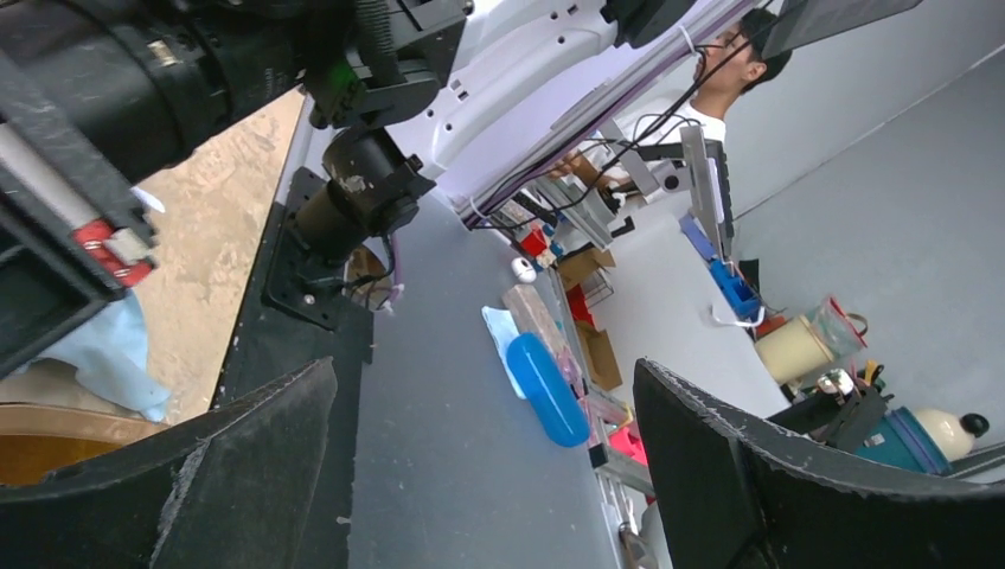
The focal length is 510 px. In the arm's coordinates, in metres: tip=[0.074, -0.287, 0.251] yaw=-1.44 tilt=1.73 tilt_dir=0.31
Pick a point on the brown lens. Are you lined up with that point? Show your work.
Brown lens: at (34, 456)
Where the gripper would land if lowered straight down: below the image
Offset right in the image ≈ -0.073 m
Offset up in the image ≈ 0.053 m
Image right, in the arm's axes = (cos(yaw), sin(yaw)) = (cos(-1.44), sin(-1.44)) = (0.130, -0.991)
Image up, in the arm's axes = (-sin(yaw), cos(yaw)) = (0.991, 0.130)
Move = offset right × image right + offset up × image up = -0.073 × (0.130, -0.991) + 0.053 × (0.991, 0.130) = (0.043, 0.079) m
New position = tip + move = (0.074, -0.287) + (0.043, 0.079) = (0.117, -0.208) m
Length of the move = √(0.043² + 0.079²) = 0.090 m
Lined up (within 0.02 m)? 0.090 ≥ 0.02, so no
